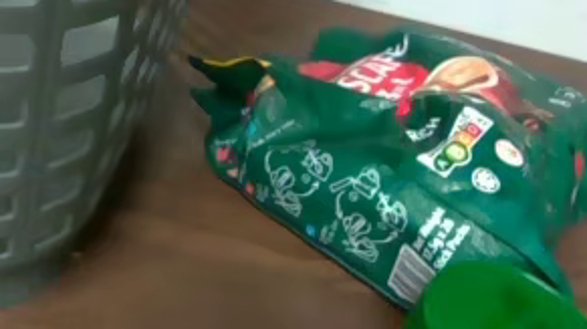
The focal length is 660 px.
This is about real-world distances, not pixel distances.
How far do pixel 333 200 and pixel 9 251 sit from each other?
148 millimetres

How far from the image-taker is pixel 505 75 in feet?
1.236

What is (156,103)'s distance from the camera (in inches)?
16.47

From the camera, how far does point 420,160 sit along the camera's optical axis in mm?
306

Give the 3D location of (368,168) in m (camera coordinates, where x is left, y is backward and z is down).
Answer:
(-0.034, -0.311, 0.001)

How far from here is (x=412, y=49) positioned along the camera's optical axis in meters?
0.439

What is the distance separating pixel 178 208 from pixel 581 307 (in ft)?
0.735

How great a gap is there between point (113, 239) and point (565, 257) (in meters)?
0.263

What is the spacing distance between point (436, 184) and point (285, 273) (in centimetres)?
9.0

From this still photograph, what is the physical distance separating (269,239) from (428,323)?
0.140 meters

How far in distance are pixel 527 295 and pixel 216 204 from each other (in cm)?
17.3

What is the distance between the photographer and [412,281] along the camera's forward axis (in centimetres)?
31.2

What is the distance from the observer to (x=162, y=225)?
0.339m

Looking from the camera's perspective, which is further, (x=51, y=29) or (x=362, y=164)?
(x=362, y=164)

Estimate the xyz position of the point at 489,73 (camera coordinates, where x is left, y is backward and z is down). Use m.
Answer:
(-0.107, -0.365, -0.051)

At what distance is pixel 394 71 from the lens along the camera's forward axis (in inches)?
16.30

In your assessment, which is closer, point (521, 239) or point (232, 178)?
point (521, 239)

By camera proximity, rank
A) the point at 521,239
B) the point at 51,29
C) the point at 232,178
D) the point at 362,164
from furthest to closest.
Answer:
the point at 232,178
the point at 362,164
the point at 521,239
the point at 51,29

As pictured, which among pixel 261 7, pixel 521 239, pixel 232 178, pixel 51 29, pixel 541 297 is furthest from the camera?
pixel 261 7

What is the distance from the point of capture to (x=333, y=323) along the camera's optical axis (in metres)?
0.320

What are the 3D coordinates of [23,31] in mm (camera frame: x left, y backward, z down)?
(73, -170, -36)

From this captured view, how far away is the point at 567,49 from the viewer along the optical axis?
64.4 cm

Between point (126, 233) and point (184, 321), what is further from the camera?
point (126, 233)
